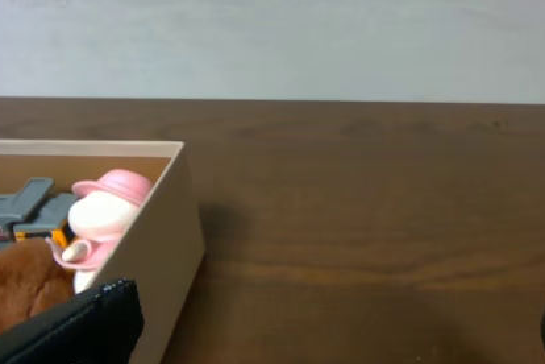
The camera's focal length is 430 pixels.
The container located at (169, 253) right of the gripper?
Nope.
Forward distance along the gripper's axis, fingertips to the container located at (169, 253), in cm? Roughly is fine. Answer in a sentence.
Moving straight along its axis, the tool tip reaches the level of the container located at (169, 253) after 15 cm.
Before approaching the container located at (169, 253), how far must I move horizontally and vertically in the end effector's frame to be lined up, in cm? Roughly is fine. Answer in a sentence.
It's 11 cm left and 10 cm down in the gripper's frame.
